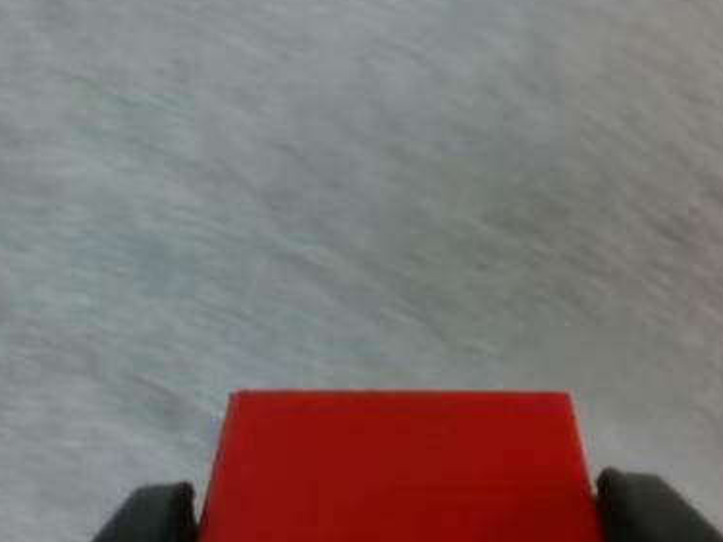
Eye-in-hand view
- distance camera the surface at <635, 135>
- It's roughly 31.5 cm from the lens.
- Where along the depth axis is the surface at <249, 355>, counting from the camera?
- I'd say 32.3 cm.
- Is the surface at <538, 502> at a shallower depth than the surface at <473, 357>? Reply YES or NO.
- YES.
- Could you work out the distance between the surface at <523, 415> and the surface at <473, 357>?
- About 18.9 cm apart.
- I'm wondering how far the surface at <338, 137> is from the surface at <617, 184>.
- Straight line: 7.6 cm.
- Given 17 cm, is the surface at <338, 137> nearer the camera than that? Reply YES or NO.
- NO.
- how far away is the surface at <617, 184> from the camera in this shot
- 31.6 cm, roughly.
